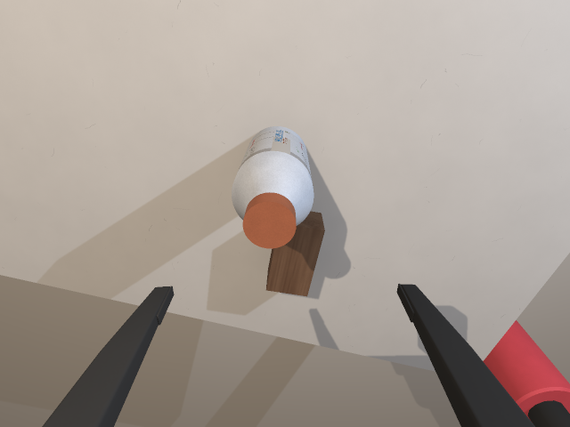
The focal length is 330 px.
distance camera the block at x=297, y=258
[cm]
31.5 cm.
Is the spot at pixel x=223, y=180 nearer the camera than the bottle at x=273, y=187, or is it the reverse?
The bottle at x=273, y=187.
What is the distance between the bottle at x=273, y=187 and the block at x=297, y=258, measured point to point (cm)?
13.2 cm.
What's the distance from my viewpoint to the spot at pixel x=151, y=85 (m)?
0.282 m.
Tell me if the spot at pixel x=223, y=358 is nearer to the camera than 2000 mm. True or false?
True.
